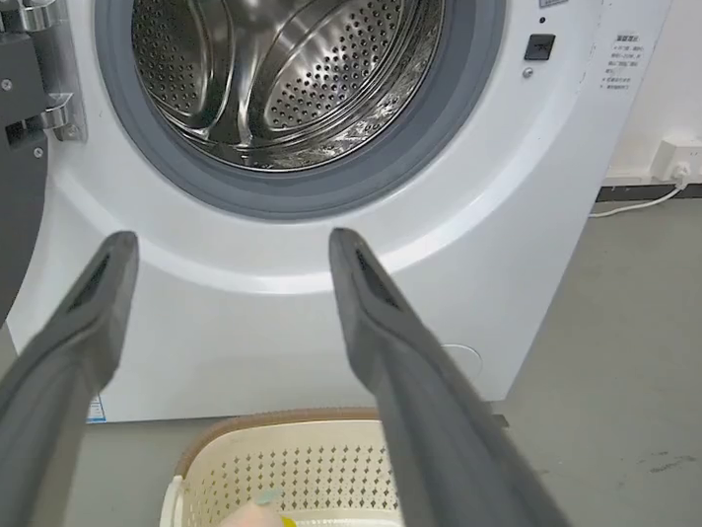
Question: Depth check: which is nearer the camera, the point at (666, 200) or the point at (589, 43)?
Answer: point at (589, 43)

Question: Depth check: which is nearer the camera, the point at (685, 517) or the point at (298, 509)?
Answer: point at (298, 509)

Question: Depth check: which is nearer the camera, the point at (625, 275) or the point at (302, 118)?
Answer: point at (302, 118)

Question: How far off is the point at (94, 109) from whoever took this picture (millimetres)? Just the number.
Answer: 368

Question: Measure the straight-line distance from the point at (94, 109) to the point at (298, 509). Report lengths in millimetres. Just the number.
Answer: 468

